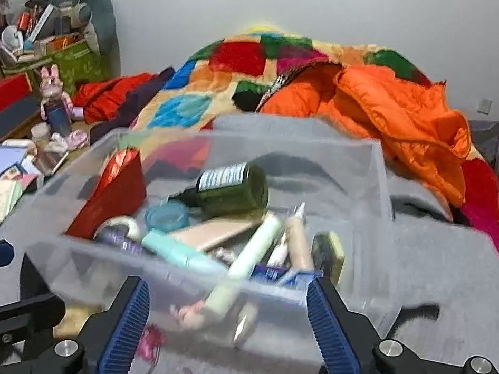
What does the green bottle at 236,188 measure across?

4.0 cm

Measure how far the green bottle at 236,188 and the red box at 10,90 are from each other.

122.5 cm

